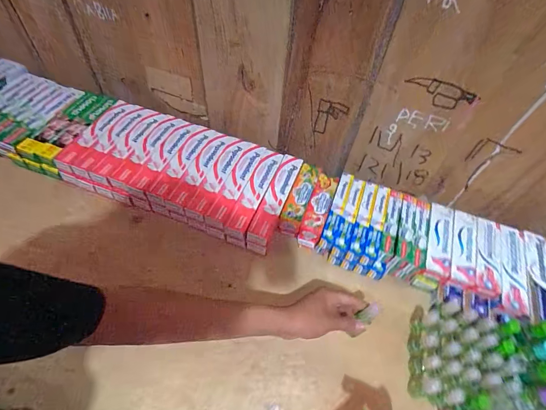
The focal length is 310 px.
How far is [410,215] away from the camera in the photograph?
64.8 cm

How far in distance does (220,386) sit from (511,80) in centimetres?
68.8

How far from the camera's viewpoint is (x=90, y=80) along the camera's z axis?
2.956ft

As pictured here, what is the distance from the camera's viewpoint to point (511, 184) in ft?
2.111

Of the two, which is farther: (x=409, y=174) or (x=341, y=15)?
(x=409, y=174)

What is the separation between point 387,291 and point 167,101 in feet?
2.300

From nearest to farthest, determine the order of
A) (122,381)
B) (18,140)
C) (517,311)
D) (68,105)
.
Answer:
(122,381), (517,311), (18,140), (68,105)

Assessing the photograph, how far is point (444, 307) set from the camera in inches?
22.14

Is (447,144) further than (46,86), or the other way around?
(46,86)

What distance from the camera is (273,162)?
2.311 ft

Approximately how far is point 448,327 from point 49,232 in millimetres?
790

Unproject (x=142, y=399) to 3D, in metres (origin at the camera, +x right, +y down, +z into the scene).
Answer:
(-0.207, 0.308, 0.491)

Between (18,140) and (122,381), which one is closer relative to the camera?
(122,381)

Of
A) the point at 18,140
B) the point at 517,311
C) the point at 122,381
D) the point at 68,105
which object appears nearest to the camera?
the point at 122,381

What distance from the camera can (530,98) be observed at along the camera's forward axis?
0.517m

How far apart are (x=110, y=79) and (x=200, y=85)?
30.0 centimetres

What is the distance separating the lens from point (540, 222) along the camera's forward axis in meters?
0.677

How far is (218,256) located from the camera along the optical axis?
2.106 feet

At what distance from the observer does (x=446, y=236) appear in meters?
0.620

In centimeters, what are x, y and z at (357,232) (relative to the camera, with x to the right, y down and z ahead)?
(16.8, 5.6, 62.0)

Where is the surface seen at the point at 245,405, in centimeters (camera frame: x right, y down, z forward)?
(-4.4, 31.9, 49.5)

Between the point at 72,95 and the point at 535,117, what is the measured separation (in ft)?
3.282

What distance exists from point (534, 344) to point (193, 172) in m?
0.684
